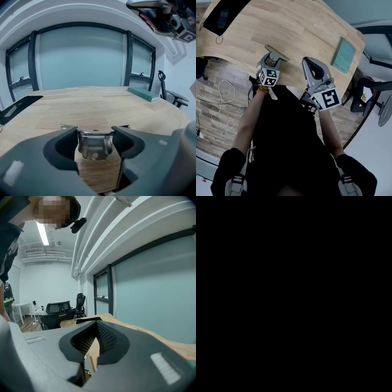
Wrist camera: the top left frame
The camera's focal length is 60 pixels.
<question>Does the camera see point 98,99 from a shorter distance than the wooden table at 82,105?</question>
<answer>no</answer>
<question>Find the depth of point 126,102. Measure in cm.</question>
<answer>roughly 30.5cm</answer>
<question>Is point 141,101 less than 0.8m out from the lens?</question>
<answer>yes</answer>
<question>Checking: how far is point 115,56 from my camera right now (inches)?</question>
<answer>roughly 33.6in</answer>
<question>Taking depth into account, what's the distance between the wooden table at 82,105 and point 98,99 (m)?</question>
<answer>roughly 0.104m</answer>
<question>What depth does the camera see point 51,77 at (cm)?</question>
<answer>roughly 76.4cm</answer>
